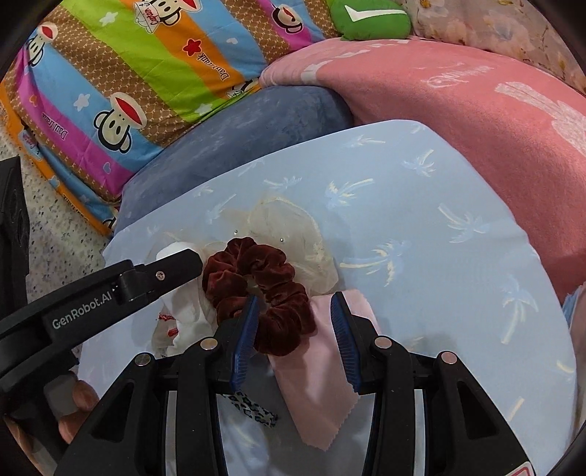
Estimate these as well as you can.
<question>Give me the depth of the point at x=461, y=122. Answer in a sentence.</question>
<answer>From where the picture was taken, the point at x=461, y=122 is about 22.2cm away.</answer>
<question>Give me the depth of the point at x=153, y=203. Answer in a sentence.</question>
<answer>From where the picture was taken, the point at x=153, y=203 is about 44.7cm away.</answer>
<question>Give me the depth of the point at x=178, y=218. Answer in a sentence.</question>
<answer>From where the picture was taken, the point at x=178, y=218 is about 32.4cm away.</answer>
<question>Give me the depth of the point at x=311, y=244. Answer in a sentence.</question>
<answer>From where the picture was taken, the point at x=311, y=244 is about 14.1cm away.</answer>
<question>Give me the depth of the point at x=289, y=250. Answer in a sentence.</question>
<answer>From where the picture was taken, the point at x=289, y=250 is about 14.9cm away.</answer>
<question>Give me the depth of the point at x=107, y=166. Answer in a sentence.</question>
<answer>From where the picture was taken, the point at x=107, y=166 is about 56.4cm away.</answer>
